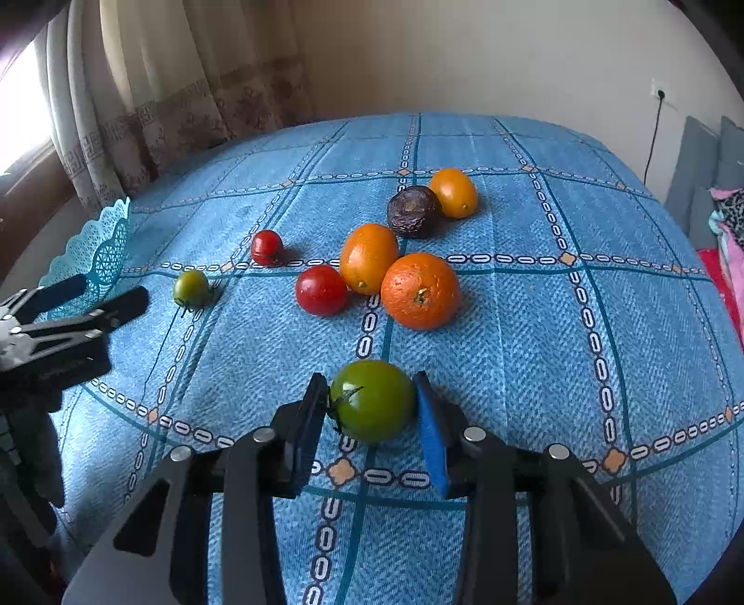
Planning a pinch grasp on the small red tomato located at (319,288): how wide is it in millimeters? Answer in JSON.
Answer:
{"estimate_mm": 28}
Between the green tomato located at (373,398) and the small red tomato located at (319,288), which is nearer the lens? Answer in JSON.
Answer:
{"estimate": "green tomato"}
